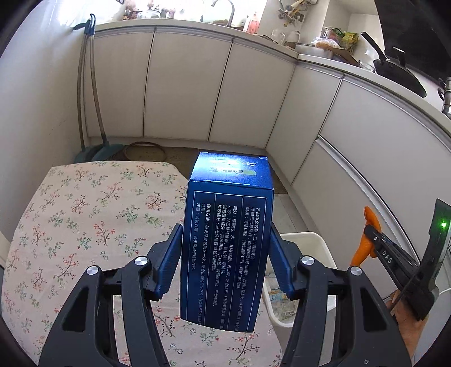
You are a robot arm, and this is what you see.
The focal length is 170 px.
Query: With the gripper opened to 4 cm, will the blue carton at pixel (225, 240) fit between the fingers?
A) Yes
B) No
Result: B
